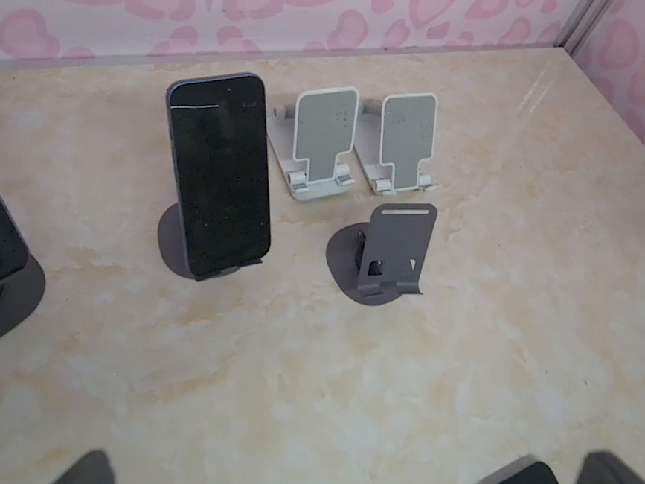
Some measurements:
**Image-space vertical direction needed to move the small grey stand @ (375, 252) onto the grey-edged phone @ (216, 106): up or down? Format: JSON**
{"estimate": "up"}

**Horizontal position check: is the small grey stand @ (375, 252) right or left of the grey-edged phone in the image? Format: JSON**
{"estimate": "right"}

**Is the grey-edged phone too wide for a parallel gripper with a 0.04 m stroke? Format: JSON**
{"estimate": true}

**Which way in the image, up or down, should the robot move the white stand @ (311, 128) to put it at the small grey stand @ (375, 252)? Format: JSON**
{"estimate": "down"}

